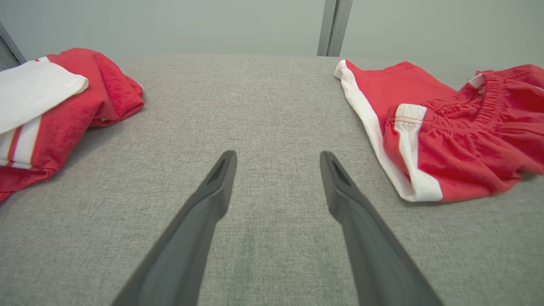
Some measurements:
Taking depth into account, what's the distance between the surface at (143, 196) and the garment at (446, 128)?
261mm
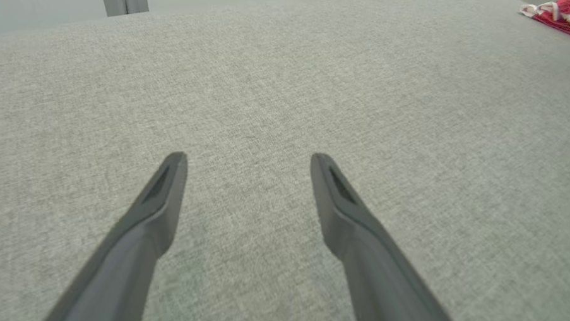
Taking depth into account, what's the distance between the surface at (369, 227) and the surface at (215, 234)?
66mm
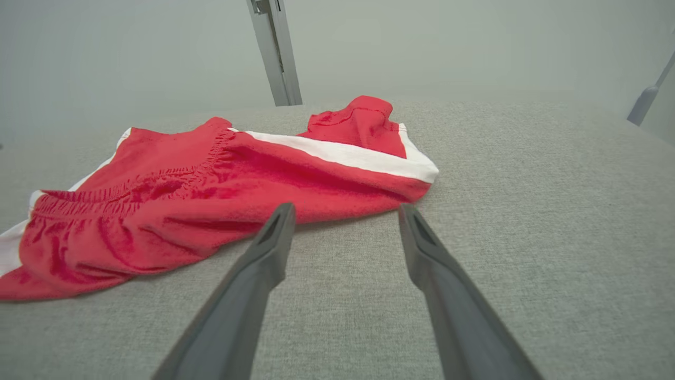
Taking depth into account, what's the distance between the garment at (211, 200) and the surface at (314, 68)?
556mm
